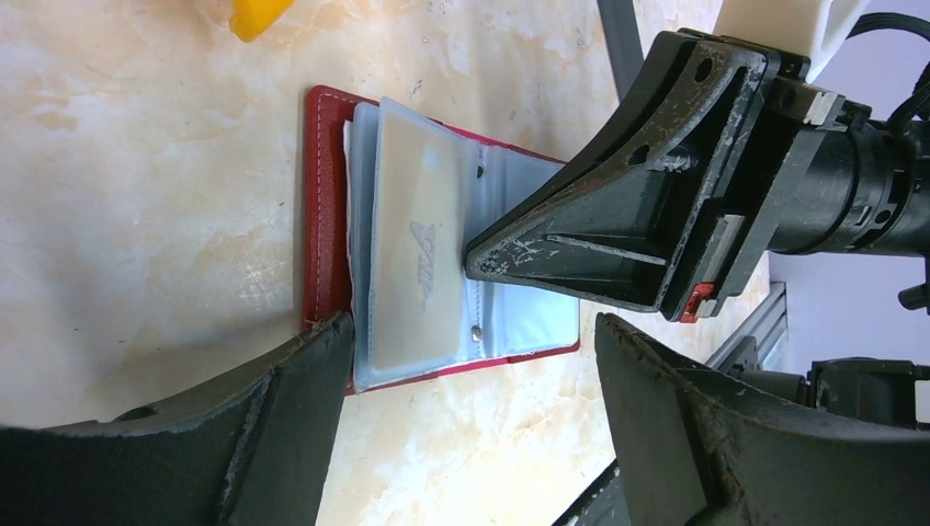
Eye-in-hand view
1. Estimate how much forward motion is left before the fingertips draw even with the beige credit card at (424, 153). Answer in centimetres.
6.2 cm
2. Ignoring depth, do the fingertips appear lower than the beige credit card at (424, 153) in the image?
yes
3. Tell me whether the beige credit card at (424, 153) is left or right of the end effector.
left
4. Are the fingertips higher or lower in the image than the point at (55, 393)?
higher
